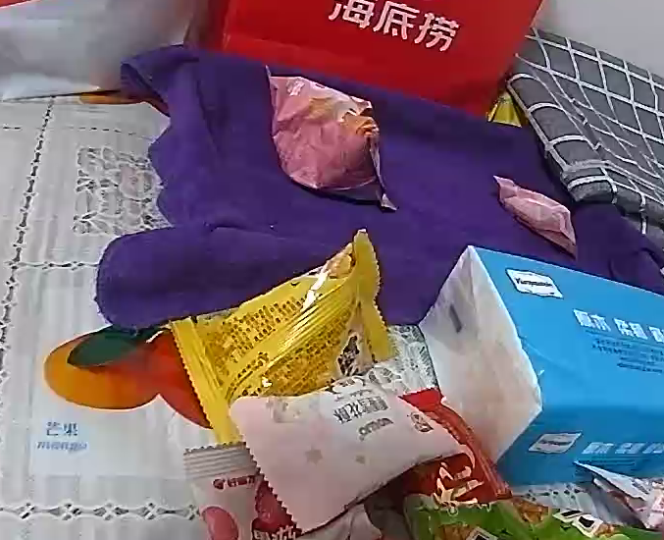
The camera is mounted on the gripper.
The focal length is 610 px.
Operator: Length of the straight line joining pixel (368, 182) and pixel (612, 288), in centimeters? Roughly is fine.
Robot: Straight line: 14 cm.
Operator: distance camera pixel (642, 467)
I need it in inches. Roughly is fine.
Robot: The depth is 10 in.
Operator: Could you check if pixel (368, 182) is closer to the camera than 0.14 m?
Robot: No.
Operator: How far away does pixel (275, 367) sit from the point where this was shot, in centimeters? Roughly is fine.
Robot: Estimated at 21 cm.
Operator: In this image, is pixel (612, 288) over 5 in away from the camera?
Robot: Yes.
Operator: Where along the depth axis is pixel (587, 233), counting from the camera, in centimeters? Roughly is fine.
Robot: About 44 cm from the camera.
